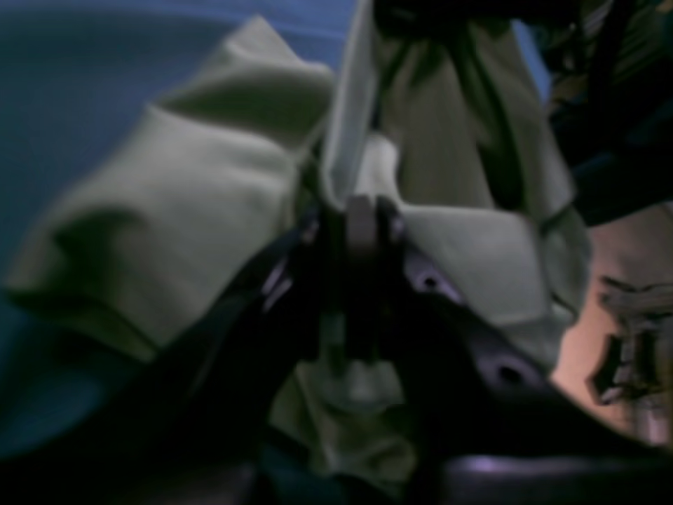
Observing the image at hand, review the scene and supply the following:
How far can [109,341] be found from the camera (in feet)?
0.446

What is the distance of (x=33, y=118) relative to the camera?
0.157 m

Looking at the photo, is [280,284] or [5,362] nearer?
[280,284]

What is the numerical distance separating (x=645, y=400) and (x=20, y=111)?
2119 millimetres

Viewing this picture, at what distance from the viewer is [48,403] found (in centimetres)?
13.5

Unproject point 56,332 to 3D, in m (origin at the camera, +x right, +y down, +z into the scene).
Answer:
(-0.101, 0.029, 0.139)

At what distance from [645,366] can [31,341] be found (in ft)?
7.021

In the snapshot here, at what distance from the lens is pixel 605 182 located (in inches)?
31.79

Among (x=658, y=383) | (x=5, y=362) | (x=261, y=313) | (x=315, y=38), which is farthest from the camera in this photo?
(x=658, y=383)

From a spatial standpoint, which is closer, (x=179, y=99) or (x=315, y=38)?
(x=179, y=99)

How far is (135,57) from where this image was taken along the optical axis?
0.184 meters

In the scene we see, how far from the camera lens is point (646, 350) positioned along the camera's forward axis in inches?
65.24

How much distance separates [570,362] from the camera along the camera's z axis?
145.2cm

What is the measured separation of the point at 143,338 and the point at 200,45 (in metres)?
0.154

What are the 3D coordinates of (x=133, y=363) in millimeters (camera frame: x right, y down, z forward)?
(-73, 40, 138)

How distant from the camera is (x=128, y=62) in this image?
0.181 metres

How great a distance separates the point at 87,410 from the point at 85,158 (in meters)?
0.100
